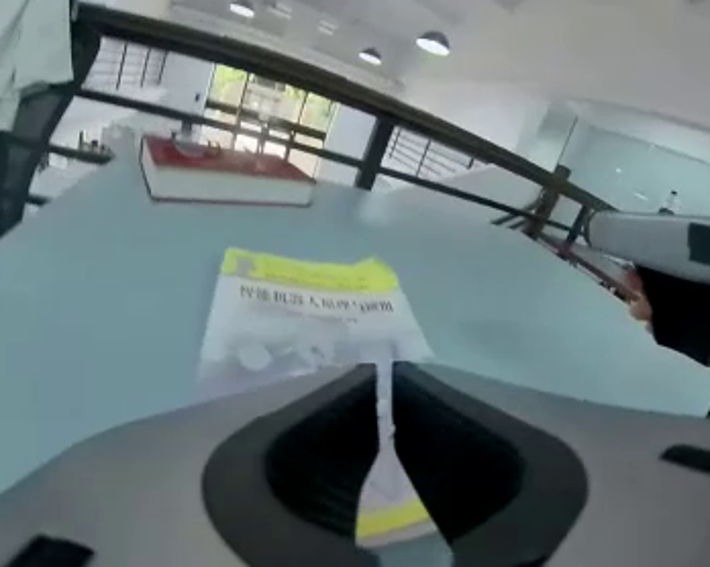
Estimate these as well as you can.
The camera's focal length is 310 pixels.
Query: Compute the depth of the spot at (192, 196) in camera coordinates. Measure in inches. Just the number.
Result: 16.0
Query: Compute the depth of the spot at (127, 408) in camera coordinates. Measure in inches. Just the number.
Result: 6.4
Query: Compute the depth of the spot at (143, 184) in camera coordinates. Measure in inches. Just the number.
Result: 15.7
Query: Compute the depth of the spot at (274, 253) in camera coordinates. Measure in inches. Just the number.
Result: 14.5
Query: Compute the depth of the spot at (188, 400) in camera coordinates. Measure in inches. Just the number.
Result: 7.2
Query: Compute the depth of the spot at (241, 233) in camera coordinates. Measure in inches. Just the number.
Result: 15.1
